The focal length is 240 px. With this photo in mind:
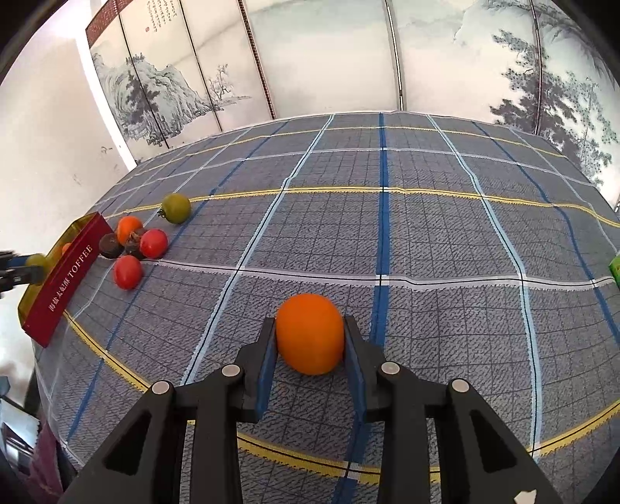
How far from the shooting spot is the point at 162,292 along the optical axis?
0.179 m

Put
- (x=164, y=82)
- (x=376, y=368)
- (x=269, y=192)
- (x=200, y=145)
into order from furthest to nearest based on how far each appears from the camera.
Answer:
(x=164, y=82), (x=200, y=145), (x=269, y=192), (x=376, y=368)

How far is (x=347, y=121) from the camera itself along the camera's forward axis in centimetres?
39.4

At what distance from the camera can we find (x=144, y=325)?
0.157 m

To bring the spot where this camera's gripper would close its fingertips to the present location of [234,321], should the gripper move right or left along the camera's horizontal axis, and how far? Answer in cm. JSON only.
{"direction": "left", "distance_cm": 4.9}

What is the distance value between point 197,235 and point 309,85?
775 mm

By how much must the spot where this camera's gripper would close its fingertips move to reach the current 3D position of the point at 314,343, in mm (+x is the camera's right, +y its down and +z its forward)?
(1, -3, -32)

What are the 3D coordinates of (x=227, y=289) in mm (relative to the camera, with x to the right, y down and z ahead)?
(-59, 18, 167)

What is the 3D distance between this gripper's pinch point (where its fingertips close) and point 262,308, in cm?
3.8

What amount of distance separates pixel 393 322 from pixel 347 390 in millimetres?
45

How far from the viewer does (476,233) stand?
15.3 centimetres

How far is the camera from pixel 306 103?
0.747 metres

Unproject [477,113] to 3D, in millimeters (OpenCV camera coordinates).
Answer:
(538, -480, 503)

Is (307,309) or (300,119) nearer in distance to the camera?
(307,309)

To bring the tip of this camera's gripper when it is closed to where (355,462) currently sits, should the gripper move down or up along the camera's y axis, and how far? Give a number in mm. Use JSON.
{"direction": "down", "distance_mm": 52}

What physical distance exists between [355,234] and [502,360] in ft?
0.443

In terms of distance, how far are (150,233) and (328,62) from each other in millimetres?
797

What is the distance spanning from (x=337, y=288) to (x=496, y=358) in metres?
0.107

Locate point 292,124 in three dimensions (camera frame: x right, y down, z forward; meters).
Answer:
(-0.034, -0.295, 0.447)

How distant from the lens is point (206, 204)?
0.875 ft

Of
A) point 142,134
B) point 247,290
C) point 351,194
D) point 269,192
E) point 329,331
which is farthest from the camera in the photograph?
point 142,134

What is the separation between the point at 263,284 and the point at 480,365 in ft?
0.474

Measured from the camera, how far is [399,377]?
0.069 metres

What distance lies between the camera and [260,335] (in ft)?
0.323

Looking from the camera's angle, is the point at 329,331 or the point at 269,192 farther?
the point at 269,192

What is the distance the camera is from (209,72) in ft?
2.706

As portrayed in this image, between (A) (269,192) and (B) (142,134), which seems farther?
(B) (142,134)
